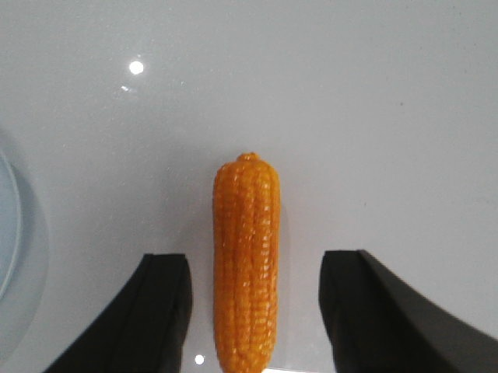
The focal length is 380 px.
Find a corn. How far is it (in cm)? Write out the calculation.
Pixel: (246, 193)
Edge pixels: (214, 263), (277, 263)
Apparent size = 277 − 214 = 63 px
True size ≈ 3.8 cm
Distance from the camera = focal length × true size / apparent size = 380 × 3.8 / 63 = 22.9 cm
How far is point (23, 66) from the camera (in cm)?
28.9
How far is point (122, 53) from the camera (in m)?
0.30
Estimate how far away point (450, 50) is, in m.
0.31
